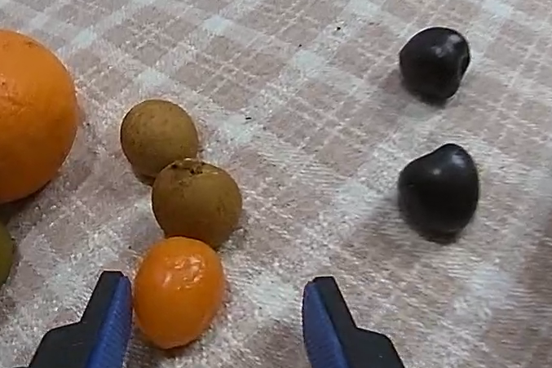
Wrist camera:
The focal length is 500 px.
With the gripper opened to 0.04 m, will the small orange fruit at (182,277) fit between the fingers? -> Yes
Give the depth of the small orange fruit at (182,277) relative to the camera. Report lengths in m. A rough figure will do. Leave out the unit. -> 0.12
